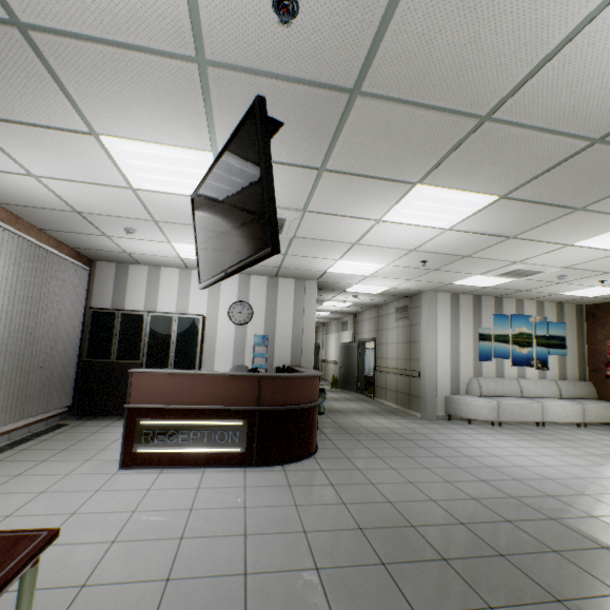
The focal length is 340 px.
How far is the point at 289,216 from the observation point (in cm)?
435

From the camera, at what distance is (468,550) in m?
2.65

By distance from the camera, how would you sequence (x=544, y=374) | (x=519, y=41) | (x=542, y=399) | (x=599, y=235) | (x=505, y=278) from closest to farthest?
(x=519, y=41) → (x=599, y=235) → (x=505, y=278) → (x=542, y=399) → (x=544, y=374)

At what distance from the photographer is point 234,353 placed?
778 centimetres

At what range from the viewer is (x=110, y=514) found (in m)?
3.00

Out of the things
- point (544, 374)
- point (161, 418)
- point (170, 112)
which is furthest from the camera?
point (544, 374)

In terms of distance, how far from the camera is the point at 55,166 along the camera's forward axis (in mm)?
3562

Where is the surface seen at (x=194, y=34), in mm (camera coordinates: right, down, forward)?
(-635, -1554, 1992)

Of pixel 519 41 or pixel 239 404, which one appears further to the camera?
pixel 239 404

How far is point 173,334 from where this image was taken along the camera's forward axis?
7076 millimetres

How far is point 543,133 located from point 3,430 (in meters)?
7.24

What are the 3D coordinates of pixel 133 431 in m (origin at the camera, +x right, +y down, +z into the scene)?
(-2.11, 1.56, 4.16)

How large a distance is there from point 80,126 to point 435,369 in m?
8.34

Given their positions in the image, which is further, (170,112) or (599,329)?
(599,329)

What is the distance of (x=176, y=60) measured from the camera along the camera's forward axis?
7.10 feet

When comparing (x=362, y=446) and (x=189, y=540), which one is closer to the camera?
(x=189, y=540)

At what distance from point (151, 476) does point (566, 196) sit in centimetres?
555

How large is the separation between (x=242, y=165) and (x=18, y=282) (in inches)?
187

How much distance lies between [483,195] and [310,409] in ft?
11.6

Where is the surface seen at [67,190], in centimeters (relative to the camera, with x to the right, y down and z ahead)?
(-280, -135, 408)

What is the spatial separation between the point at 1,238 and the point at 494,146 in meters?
5.87

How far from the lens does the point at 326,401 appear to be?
10.6m

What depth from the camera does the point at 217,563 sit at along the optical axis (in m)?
2.37
